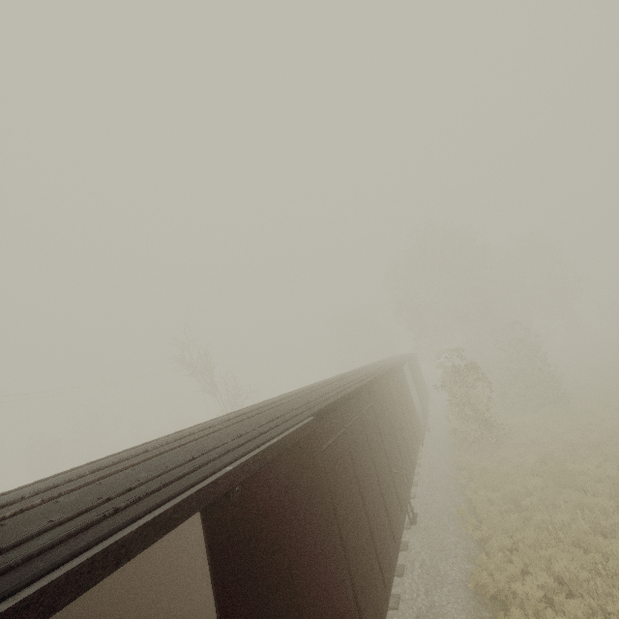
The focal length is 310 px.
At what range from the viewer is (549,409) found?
60.1 ft

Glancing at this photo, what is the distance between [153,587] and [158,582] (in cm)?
10

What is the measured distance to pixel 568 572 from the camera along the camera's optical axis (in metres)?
7.02

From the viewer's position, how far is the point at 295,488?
398 centimetres

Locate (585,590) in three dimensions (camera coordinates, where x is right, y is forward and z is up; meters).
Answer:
(6.04, 6.77, -6.15)

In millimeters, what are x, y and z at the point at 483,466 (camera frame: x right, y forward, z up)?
(7792, 13891, -7054)

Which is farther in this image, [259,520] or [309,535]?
[309,535]

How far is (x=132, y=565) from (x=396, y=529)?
5.45 m

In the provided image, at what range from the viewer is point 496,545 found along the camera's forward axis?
28.6 ft

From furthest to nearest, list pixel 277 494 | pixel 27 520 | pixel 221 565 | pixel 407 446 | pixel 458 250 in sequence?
pixel 458 250 → pixel 407 446 → pixel 277 494 → pixel 221 565 → pixel 27 520

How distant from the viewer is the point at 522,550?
27.0ft

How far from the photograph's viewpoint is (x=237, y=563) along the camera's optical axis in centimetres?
280

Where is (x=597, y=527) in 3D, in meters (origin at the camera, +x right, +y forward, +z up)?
(7.85, 8.45, -5.95)

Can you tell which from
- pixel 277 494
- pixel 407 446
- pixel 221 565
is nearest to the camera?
pixel 221 565

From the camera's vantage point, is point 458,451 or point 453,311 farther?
point 453,311

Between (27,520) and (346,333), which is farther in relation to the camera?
(346,333)

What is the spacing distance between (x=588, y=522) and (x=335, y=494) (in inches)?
342

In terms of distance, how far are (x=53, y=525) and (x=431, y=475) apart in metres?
14.6

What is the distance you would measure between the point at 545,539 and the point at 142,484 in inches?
404

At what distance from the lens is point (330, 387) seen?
8.15 meters

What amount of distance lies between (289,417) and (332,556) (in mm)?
1929
